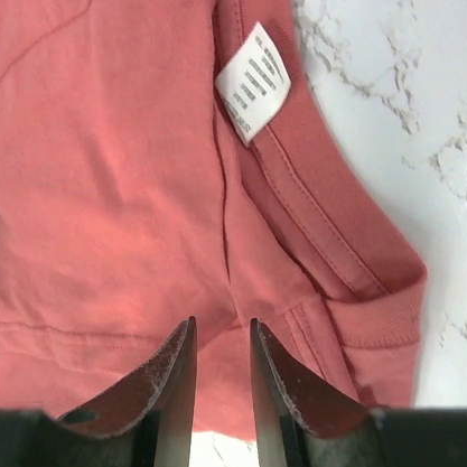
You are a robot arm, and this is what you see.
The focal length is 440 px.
Query: Of two statements, 'the dusty salmon-red t-shirt located at x=64, y=123 is left of the centre' and 'the dusty salmon-red t-shirt located at x=64, y=123 is right of the centre', which is false, the second or the first?
Result: the second
Query: If someone looks at a mirrored copy of this photo, which side, left or right, should they search for the dusty salmon-red t-shirt located at x=64, y=123?
Result: right
